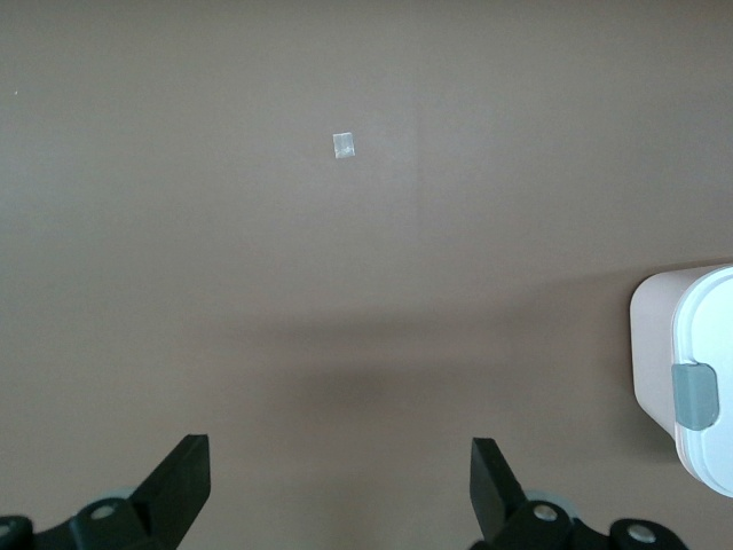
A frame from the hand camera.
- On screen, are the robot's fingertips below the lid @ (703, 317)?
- Yes.
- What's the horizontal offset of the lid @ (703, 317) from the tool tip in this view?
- Right: 12.9in.
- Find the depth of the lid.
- About 16.5in.
